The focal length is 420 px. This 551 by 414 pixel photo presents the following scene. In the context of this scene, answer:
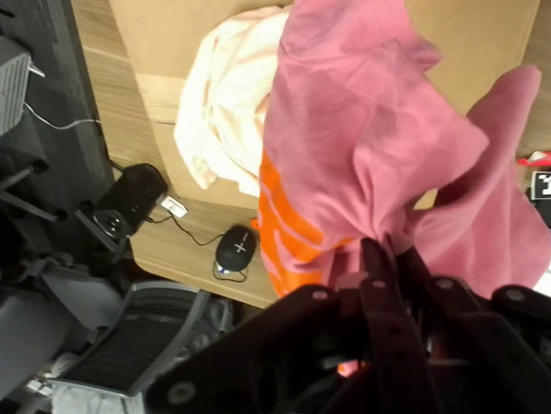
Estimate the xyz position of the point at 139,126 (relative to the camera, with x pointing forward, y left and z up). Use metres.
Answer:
(1.053, 0.328, 0.195)

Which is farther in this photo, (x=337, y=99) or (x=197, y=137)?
(x=197, y=137)

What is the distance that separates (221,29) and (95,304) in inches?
85.32

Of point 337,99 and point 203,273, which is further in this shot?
point 203,273

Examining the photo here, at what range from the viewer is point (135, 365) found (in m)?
1.631

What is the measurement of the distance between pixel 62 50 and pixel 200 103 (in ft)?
6.281

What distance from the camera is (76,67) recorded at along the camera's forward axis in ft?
7.039

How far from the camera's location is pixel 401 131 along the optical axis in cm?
14.8

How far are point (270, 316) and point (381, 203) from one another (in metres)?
0.061

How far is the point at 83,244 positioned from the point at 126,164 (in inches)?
92.62

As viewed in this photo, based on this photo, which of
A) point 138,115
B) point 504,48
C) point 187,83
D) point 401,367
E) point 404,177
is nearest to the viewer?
point 401,367

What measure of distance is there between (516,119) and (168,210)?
1161mm

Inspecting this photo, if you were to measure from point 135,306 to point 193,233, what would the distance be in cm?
85.6

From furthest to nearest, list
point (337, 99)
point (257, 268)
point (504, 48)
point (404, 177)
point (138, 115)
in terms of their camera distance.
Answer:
point (257, 268) → point (138, 115) → point (504, 48) → point (337, 99) → point (404, 177)

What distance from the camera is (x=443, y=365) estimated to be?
9.3cm

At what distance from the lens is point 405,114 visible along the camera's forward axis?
149 mm

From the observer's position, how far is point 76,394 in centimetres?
157.0

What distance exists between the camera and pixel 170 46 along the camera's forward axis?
534mm

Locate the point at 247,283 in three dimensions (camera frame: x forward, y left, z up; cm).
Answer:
(140.0, 9.0, -25.1)

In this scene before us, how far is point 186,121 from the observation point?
1.850ft

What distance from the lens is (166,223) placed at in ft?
4.301

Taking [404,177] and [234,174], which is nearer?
[404,177]

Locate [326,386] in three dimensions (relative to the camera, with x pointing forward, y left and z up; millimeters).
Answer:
(118, -14, -51)
